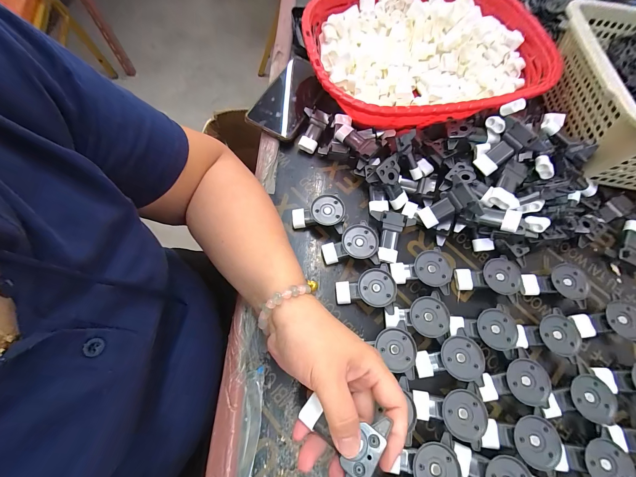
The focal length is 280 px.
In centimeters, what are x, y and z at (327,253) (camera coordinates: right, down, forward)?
(1.2, 1.9, 34.4)

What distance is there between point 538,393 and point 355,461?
0.215 m

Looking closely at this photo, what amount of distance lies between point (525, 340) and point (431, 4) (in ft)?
1.684

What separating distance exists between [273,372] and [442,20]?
576 millimetres

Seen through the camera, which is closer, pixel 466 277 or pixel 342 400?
pixel 342 400

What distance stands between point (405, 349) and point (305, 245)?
16.8cm

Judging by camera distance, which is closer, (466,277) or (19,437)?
(19,437)

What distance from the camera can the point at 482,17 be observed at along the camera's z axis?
0.438 metres

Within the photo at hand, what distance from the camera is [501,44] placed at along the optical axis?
0.429 m

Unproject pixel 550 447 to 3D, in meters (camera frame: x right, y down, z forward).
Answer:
(0.222, 0.200, 0.263)

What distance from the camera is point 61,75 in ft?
0.632

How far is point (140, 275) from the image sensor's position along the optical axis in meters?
0.226

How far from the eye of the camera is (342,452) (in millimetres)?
195

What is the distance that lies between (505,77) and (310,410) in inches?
20.89

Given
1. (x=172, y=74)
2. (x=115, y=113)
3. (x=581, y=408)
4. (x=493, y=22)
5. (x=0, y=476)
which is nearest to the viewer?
(x=0, y=476)

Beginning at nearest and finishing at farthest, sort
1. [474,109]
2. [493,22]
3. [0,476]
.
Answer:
[0,476] → [474,109] → [493,22]

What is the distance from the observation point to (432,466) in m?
0.255

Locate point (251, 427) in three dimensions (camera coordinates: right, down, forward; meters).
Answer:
(-0.068, 0.192, 0.280)

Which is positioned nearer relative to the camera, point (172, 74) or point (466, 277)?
point (466, 277)

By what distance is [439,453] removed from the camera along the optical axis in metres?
0.258

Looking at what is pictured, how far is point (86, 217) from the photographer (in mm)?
195

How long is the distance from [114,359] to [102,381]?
14mm

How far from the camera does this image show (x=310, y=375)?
205 millimetres
